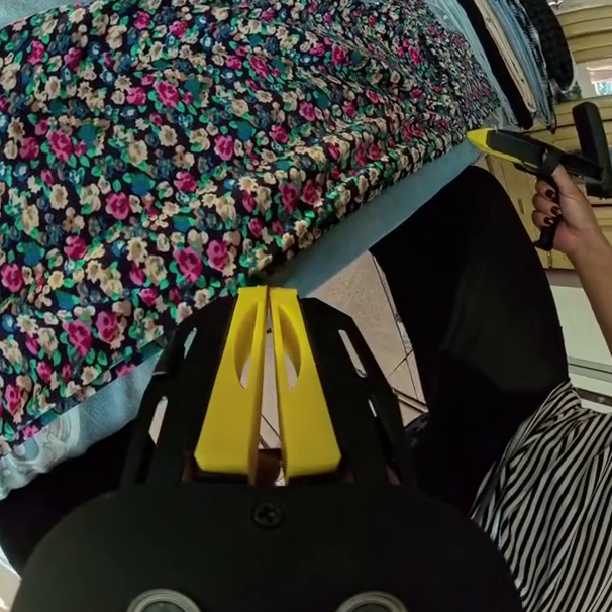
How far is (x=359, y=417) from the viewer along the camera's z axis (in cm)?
7.4

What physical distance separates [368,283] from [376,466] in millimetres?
1091

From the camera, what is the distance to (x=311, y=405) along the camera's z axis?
0.08 m

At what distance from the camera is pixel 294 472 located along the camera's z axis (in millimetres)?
63

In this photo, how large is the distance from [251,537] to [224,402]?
38 mm

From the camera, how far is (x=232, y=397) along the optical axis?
76mm

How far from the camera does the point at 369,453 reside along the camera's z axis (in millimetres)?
66

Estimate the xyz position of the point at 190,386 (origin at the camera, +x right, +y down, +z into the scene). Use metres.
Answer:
(-0.033, 0.024, 0.076)

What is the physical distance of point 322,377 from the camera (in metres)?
0.09

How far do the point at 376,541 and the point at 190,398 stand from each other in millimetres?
59

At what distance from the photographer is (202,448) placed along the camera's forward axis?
0.06 metres

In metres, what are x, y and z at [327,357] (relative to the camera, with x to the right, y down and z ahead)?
(0.007, 0.016, 0.091)

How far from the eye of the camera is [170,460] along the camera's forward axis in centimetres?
5.8

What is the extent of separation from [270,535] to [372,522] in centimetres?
2.0

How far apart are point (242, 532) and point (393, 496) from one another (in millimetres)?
32

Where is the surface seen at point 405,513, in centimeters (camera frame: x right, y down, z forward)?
(2.2, 4.3, 4.9)

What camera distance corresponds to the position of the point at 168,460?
0.190 feet

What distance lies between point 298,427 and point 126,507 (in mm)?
46
